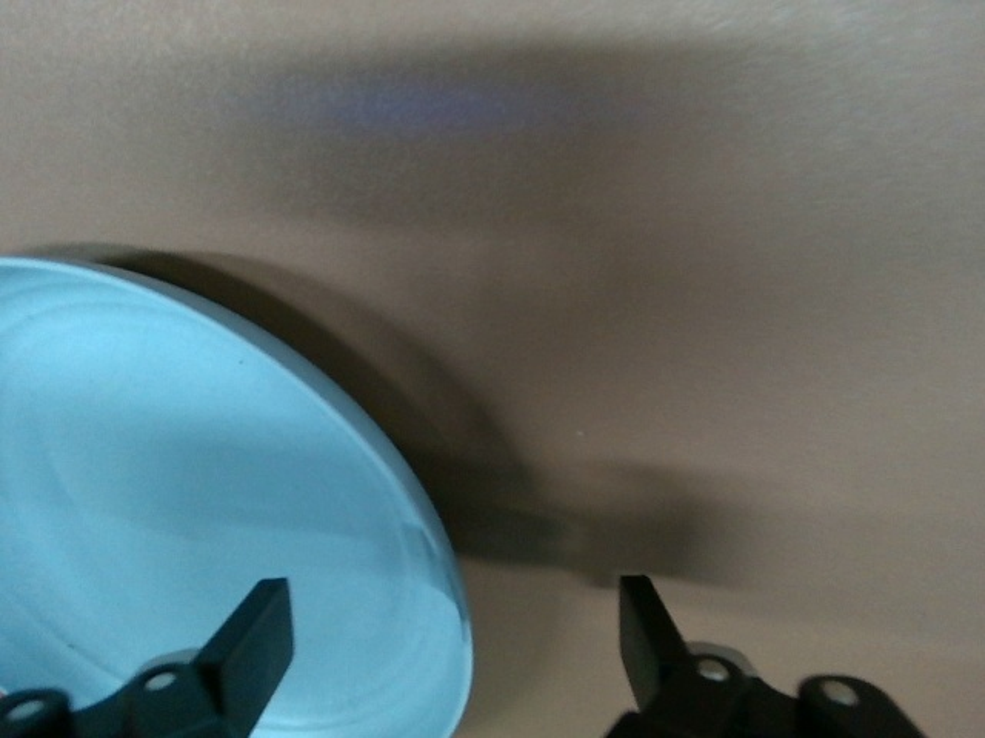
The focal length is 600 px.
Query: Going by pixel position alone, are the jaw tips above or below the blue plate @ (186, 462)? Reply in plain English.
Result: The jaw tips appear below the blue plate @ (186, 462) in the image.
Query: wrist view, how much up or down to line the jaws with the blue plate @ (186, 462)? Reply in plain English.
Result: 3.1cm up in the tool frame.
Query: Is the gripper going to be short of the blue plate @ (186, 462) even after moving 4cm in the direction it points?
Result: nope
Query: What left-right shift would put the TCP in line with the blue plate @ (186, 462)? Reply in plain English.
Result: 8.2cm to the left.
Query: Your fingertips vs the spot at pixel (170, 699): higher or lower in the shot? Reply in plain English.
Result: In the shot, the fingertips appear higher than the spot at pixel (170, 699).
